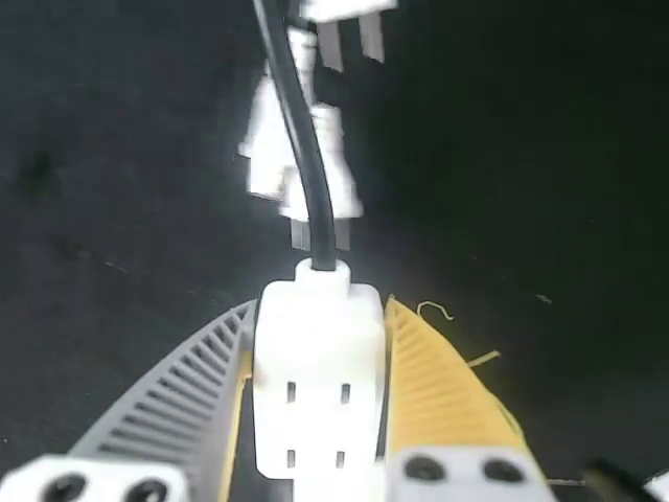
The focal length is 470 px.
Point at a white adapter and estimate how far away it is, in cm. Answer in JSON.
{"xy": [319, 352], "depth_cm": 11.7}
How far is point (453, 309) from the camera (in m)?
0.211
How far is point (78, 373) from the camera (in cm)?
21.7
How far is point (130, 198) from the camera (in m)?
0.171
